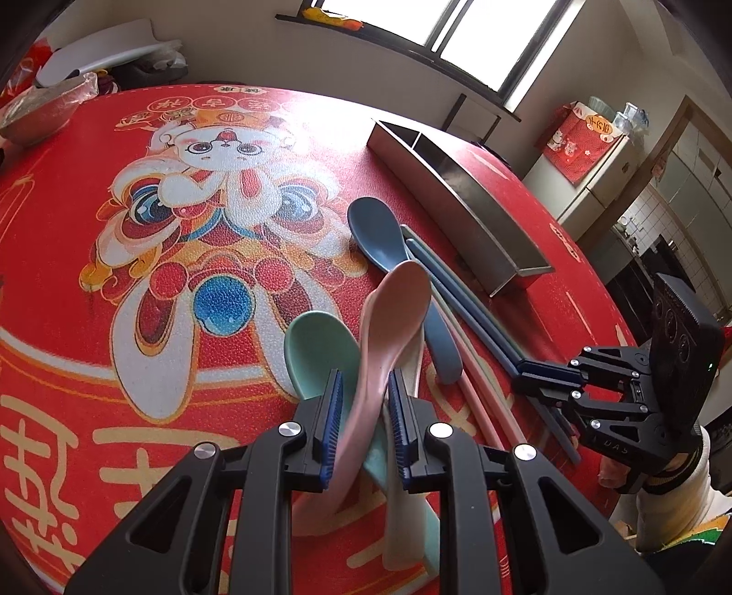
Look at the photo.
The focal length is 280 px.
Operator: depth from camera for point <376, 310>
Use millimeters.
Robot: About 138 mm.
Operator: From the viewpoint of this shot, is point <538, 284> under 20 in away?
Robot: Yes.
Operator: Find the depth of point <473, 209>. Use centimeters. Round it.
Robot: About 32 cm.
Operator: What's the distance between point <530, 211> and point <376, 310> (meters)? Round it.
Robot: About 0.54 m.
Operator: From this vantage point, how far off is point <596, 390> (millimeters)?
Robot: About 230 mm.
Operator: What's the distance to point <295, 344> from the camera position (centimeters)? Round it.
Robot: About 12 cm.
